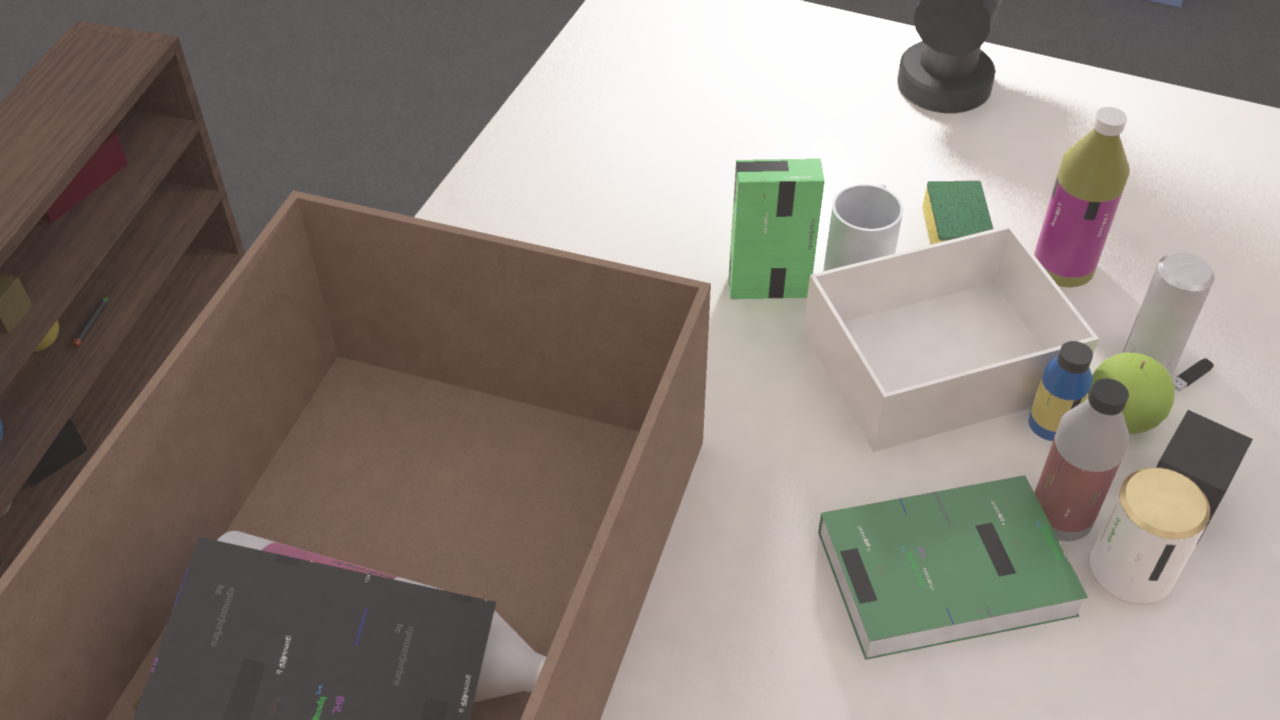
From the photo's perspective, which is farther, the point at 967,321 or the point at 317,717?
the point at 967,321

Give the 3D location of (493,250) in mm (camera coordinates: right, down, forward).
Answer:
(-131, -98, 1184)

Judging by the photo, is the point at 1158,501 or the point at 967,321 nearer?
the point at 1158,501

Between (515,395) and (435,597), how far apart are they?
314 mm

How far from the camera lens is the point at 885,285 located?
4.550 ft

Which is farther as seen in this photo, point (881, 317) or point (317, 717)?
point (881, 317)

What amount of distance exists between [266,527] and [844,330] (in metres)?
0.579

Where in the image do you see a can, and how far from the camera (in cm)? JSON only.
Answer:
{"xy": [1170, 308], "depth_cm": 128.0}

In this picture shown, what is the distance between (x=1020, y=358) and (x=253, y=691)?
2.455 ft

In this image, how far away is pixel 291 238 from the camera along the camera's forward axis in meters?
1.224

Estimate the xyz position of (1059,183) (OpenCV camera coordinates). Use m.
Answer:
(0.434, -0.183, 1.373)

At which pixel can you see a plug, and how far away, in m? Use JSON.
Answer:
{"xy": [1192, 374], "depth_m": 1.348}

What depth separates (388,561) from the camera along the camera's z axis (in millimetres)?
1209

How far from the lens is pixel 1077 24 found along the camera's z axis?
2.993 meters

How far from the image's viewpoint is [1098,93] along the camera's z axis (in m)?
1.676

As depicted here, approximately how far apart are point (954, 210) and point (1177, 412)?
322 millimetres

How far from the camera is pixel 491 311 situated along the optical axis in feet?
4.089

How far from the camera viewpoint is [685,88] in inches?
66.37

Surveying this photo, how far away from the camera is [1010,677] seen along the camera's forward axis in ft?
3.713
